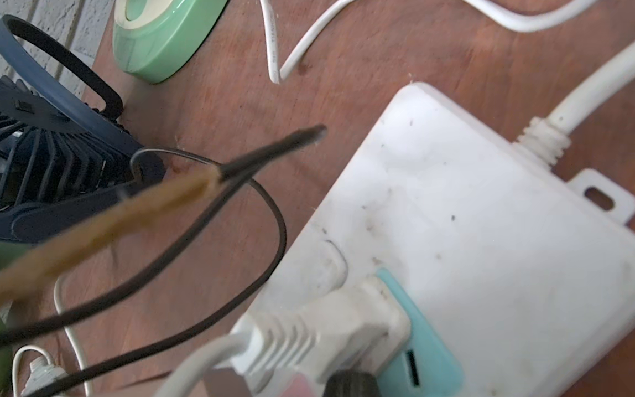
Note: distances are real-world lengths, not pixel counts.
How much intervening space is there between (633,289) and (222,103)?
0.762 ft

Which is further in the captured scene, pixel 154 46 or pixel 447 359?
pixel 154 46

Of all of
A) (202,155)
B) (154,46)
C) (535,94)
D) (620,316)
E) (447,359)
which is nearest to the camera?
(620,316)

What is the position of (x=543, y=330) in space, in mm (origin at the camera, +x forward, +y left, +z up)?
(74, -48, -26)

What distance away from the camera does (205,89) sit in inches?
10.58

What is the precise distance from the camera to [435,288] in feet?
0.302

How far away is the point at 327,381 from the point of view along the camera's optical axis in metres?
0.091

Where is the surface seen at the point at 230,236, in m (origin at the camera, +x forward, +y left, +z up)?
(0.213, 0.047, -0.019)

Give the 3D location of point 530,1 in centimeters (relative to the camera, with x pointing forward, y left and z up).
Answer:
(11.3, -7.0, 6.0)

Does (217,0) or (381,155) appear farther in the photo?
(217,0)

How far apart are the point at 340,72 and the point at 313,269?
9.3 centimetres

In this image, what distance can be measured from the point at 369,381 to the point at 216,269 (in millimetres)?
146

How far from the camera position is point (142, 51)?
1.013 feet

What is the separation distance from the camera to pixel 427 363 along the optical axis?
90 mm

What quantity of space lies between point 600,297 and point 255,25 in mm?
228

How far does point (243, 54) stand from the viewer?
24.1 cm

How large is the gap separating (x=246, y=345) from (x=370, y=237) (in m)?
0.044

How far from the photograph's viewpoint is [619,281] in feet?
0.218

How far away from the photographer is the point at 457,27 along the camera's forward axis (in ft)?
0.430

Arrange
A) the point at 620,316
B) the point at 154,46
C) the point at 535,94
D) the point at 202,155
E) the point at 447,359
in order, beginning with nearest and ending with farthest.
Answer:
the point at 620,316 → the point at 447,359 → the point at 535,94 → the point at 202,155 → the point at 154,46

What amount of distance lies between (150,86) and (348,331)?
1.055ft

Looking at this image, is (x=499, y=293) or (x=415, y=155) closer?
(x=499, y=293)

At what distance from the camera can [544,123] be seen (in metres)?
0.088
